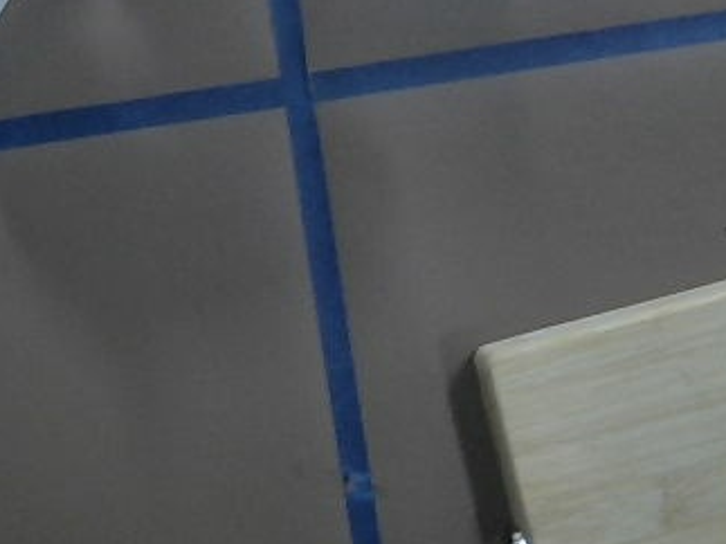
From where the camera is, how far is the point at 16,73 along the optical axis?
32.7 cm

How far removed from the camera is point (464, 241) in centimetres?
35.3

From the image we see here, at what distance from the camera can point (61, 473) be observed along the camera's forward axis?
0.34 meters

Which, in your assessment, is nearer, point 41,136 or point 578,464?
point 41,136

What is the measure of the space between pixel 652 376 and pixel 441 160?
0.10 meters

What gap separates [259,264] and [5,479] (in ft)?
0.36

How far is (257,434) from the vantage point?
349 millimetres

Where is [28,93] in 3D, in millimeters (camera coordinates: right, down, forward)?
(-108, -58, 328)

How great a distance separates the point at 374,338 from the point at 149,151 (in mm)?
97

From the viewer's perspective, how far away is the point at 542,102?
35.3cm

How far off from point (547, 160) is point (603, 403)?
8.1 cm

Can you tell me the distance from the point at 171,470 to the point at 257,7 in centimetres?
15.5

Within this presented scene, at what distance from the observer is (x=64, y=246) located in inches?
13.15

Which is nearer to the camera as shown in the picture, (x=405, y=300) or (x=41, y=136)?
(x=41, y=136)

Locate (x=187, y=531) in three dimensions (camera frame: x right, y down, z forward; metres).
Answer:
(-0.059, 0.087, 0.348)

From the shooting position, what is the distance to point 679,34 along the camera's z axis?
1.173 feet

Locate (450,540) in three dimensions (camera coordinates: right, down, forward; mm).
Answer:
(29, 91, 361)

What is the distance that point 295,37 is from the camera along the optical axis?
0.34m

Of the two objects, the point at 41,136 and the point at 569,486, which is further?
the point at 569,486

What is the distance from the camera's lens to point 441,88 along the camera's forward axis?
347mm

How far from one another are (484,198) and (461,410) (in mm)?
71
